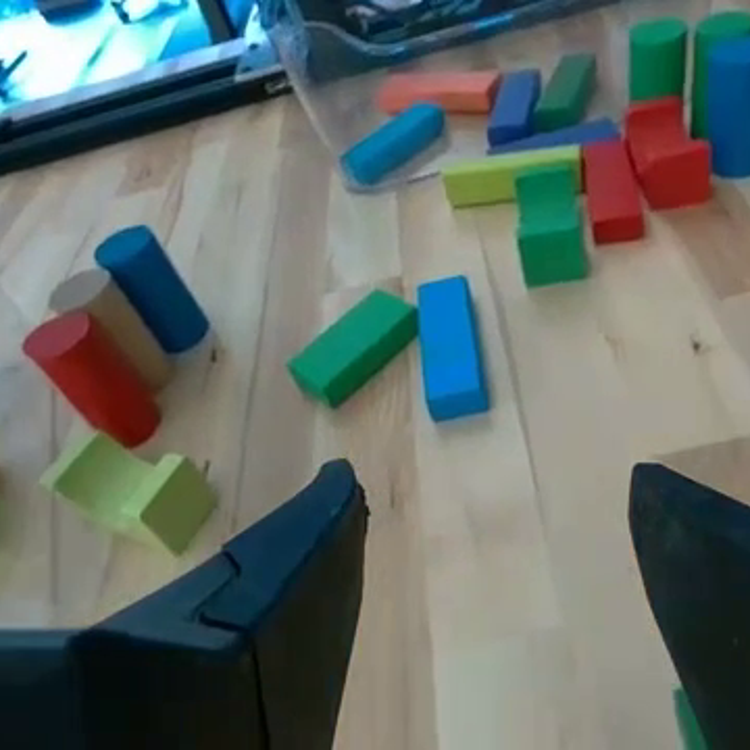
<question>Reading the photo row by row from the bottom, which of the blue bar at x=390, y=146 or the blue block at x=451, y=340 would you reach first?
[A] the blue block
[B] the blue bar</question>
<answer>A</answer>
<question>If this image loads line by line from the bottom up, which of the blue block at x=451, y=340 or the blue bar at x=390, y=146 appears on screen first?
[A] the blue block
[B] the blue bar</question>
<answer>A</answer>
